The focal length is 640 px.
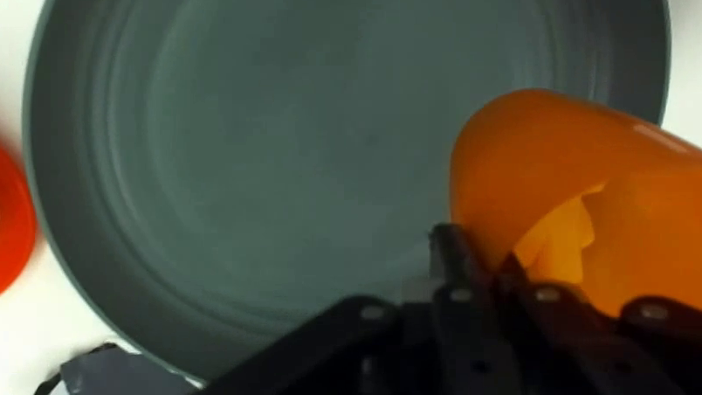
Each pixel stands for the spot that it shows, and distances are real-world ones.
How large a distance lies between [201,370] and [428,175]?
13.8 cm

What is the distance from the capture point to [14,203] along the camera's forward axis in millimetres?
245

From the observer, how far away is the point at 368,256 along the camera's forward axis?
315 millimetres

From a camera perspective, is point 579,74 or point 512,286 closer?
point 512,286

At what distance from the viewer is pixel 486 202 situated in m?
0.170

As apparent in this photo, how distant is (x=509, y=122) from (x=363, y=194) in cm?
11.4

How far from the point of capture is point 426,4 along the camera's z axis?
0.258 meters

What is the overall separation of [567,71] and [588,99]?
16mm

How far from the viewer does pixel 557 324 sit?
0.118m

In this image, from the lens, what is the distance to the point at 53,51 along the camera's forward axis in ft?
0.691

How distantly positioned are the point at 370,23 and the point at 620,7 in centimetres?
10.1

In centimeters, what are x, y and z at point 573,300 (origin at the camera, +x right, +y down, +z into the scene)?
(4.4, 2.0, 12.7)

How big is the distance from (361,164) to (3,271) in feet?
0.503

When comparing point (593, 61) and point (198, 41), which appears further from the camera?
point (593, 61)

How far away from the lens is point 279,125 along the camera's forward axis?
0.883ft

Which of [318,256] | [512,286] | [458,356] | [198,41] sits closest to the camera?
[458,356]

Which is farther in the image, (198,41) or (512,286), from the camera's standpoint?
(198,41)

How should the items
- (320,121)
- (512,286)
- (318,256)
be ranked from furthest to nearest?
(318,256) > (320,121) > (512,286)

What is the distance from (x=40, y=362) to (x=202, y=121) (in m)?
0.139

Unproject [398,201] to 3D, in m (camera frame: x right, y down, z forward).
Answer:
(0.022, 0.002, 0.303)

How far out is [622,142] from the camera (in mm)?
165

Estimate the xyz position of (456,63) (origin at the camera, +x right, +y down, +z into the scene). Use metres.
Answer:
(0.045, -0.058, 0.275)

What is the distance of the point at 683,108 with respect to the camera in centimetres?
32.4
